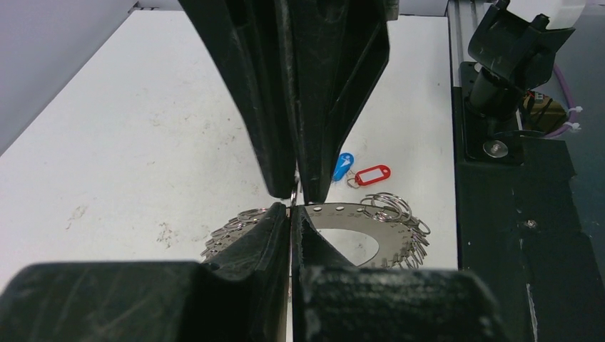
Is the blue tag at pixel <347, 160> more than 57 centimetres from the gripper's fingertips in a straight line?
no
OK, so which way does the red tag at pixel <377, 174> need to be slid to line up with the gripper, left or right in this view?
left
